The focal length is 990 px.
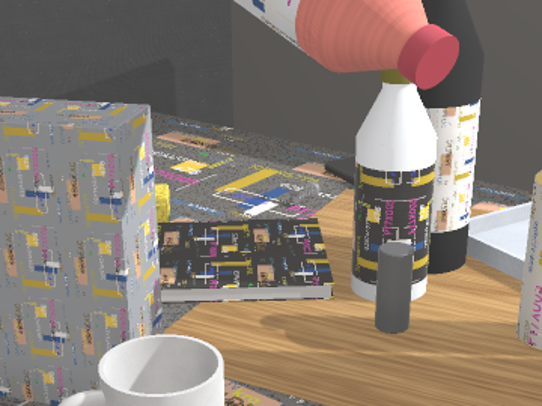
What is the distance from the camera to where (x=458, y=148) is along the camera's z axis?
0.855 m

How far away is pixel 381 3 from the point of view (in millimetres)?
527

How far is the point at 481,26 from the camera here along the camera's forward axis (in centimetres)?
132.3

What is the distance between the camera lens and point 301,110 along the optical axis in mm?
1541

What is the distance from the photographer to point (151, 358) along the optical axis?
628 mm

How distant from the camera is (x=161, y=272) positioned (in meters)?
0.865

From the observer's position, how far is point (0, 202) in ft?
2.091

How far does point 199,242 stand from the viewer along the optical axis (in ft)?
3.044

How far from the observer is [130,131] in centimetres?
61.8
